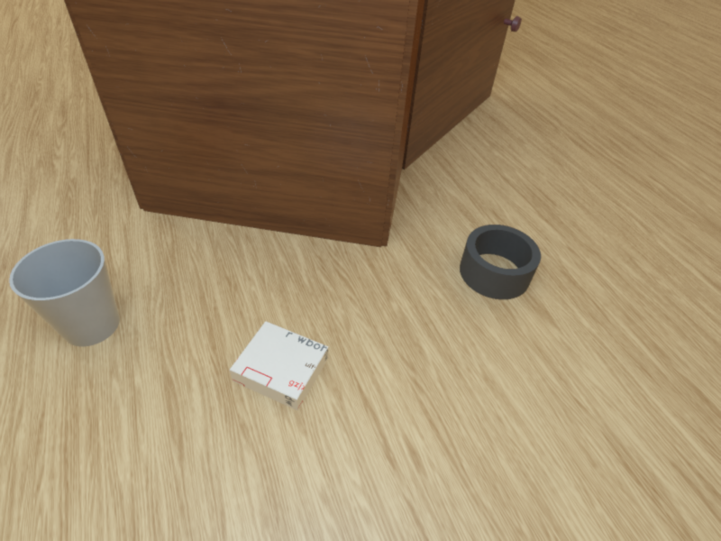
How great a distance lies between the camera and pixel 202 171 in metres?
0.647

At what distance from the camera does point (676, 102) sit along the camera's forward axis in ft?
3.526

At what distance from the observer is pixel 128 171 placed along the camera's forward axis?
2.210 ft

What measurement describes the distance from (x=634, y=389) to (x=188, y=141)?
625 mm

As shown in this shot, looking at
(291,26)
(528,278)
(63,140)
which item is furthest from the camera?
(63,140)

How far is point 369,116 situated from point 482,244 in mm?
250

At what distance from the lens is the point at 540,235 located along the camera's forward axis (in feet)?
2.387

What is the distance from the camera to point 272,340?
1.764 feet

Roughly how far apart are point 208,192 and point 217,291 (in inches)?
5.97

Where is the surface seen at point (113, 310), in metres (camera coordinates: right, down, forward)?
(-0.288, 0.047, 0.549)

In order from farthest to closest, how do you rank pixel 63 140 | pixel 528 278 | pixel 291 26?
pixel 63 140 → pixel 528 278 → pixel 291 26

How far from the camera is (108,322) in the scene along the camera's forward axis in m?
0.546

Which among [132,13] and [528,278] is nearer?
[132,13]

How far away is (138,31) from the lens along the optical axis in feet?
1.711

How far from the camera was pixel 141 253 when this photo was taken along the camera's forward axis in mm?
657

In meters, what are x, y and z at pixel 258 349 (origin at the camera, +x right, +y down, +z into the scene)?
(-0.114, 0.088, 0.528)

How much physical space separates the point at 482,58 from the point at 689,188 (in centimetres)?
44.1

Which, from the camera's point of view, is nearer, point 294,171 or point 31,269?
point 31,269

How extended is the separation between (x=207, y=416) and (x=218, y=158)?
329 mm

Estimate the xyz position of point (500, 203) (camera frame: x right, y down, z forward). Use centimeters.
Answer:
(23.1, -11.1, 77.9)

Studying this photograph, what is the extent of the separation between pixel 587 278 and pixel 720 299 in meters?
0.180

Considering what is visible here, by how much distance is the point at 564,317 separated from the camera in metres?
0.616
